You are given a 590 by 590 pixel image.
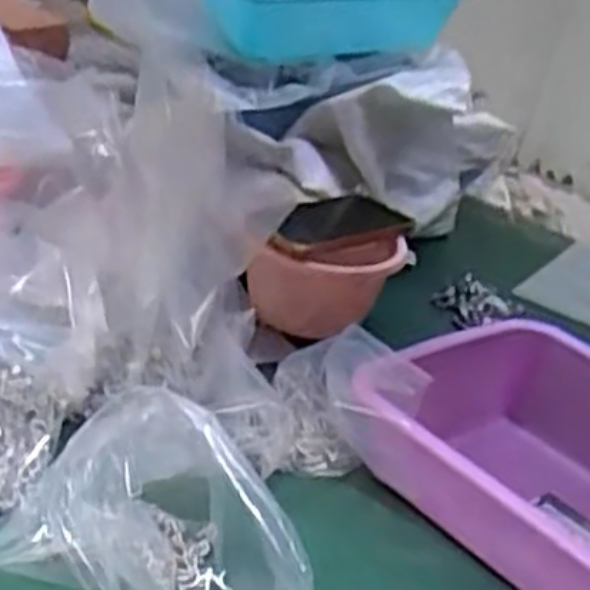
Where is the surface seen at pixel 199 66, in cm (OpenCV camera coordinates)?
(-9.2, -21.1, 92.6)

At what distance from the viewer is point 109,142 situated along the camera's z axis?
0.886 m

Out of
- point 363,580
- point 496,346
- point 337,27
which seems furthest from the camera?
point 337,27

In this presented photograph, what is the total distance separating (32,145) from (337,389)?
1.303ft

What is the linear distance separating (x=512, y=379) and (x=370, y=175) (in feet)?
0.943

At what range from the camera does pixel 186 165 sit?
866 mm

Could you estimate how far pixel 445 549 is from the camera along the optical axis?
65.1 centimetres

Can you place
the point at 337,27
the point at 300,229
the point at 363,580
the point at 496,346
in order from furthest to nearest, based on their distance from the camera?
the point at 337,27, the point at 300,229, the point at 496,346, the point at 363,580

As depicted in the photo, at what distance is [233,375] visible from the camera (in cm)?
72.1

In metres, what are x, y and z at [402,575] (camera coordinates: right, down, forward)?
(0.071, 0.184, 0.618)

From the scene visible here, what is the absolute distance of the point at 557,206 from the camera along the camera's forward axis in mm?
2003

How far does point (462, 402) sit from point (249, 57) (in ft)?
1.299

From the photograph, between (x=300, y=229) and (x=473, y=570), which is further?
(x=300, y=229)

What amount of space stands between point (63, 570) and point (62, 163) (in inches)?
16.66

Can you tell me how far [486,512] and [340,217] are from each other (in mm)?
366

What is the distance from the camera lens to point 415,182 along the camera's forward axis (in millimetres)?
1044

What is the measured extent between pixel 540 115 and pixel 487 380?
1405mm

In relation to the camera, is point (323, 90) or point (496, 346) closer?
point (496, 346)

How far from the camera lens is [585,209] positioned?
202.1cm

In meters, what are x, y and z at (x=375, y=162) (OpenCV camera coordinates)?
(0.075, -0.126, 0.975)

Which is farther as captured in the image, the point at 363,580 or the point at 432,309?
the point at 432,309

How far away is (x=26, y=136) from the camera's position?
0.901m

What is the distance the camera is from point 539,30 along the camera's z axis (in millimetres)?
1941
